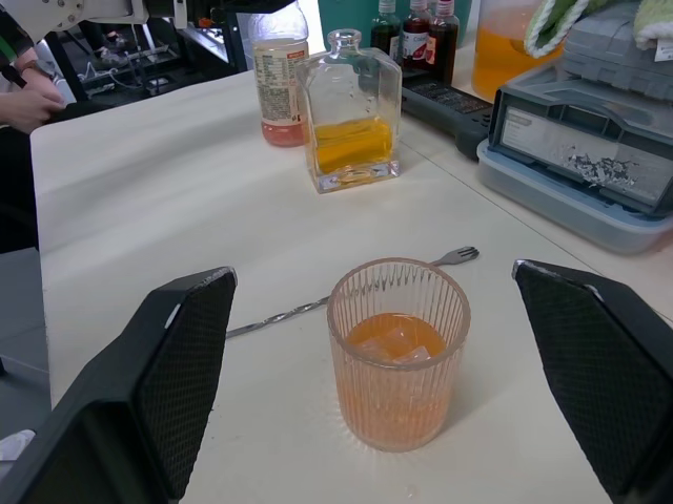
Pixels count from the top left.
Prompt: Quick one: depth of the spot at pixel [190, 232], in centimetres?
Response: That's 38 cm.

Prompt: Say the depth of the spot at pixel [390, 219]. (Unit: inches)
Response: That's 15 in.

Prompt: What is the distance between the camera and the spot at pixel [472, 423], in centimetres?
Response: 25 cm, roughly.

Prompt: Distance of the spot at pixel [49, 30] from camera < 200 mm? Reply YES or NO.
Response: NO.

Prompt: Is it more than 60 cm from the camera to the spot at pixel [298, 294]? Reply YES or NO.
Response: NO.

